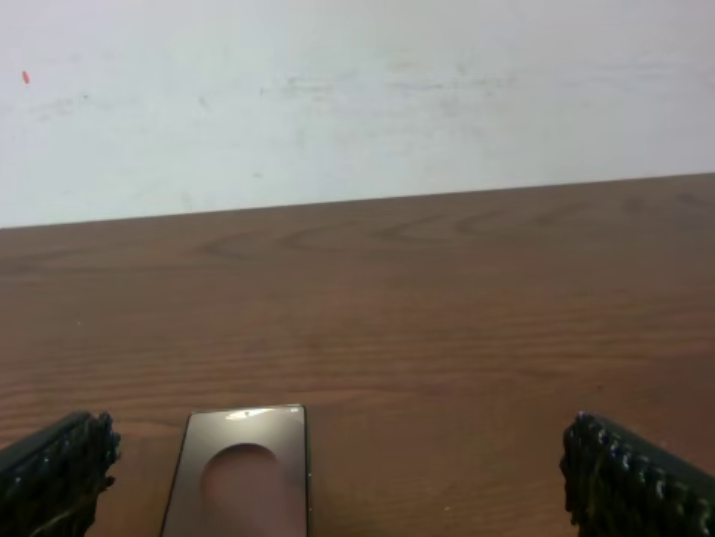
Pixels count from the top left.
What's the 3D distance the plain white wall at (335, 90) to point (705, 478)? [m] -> The direct distance between the plain white wall at (335, 90) and point (705, 478) works out to 0.550 m.
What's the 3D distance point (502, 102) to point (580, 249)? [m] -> The direct distance between point (502, 102) and point (580, 249) works out to 0.217 m.
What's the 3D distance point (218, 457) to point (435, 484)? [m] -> The direct distance between point (218, 457) and point (435, 484) works out to 0.130 m.
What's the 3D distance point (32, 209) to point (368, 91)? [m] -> The direct distance between point (32, 209) and point (368, 91) works out to 0.418 m.
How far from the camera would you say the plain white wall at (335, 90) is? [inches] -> The range from the camera to the plain white wall at (335, 90) is 22.1 in.
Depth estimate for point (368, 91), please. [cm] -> Point (368, 91) sits 57.1 cm from the camera.
